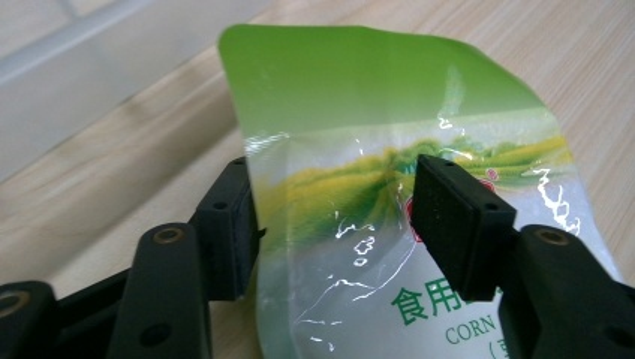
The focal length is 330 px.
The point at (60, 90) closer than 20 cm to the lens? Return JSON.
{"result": true}
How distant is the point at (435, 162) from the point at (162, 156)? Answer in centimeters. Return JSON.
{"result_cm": 9.2}
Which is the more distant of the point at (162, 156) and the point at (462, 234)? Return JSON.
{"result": "point at (162, 156)"}
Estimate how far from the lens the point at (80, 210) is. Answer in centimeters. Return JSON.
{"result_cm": 10.5}
